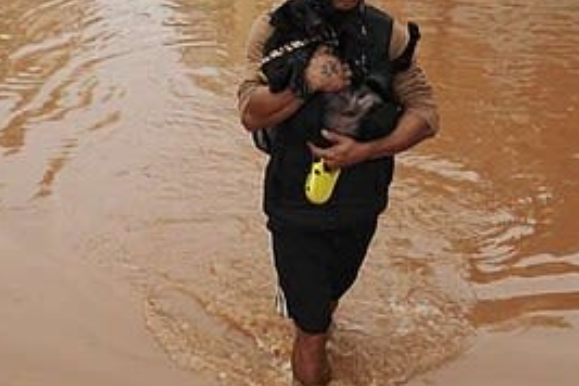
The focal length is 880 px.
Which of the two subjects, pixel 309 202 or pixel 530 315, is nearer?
pixel 309 202

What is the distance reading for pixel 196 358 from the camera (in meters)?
3.89

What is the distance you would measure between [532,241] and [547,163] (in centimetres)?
109

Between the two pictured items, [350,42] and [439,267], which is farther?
[439,267]

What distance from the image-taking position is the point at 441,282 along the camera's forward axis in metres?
4.54

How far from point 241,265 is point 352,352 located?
0.91 meters

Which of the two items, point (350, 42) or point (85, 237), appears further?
point (85, 237)

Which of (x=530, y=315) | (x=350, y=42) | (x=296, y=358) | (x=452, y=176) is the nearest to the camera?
(x=350, y=42)

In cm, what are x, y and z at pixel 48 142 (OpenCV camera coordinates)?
(-165, -35, 601)

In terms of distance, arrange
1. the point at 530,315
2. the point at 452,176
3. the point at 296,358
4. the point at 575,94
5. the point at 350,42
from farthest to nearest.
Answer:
the point at 575,94, the point at 452,176, the point at 530,315, the point at 296,358, the point at 350,42

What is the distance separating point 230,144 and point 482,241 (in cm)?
198

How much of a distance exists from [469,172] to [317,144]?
291 centimetres

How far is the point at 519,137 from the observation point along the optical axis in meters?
6.24

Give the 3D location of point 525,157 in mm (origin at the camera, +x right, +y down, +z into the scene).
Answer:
(1589, -244, 5940)

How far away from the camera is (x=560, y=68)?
299 inches

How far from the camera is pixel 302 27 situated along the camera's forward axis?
297cm

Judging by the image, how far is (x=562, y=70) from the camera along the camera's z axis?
7.54m

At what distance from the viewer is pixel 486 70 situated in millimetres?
7559

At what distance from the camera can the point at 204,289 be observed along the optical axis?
4422mm

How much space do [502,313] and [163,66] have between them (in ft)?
13.9

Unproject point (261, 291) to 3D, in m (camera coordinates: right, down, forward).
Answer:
(-0.14, 0.49, 4.40)

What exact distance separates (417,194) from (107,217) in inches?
74.3

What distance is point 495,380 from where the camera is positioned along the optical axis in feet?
12.5
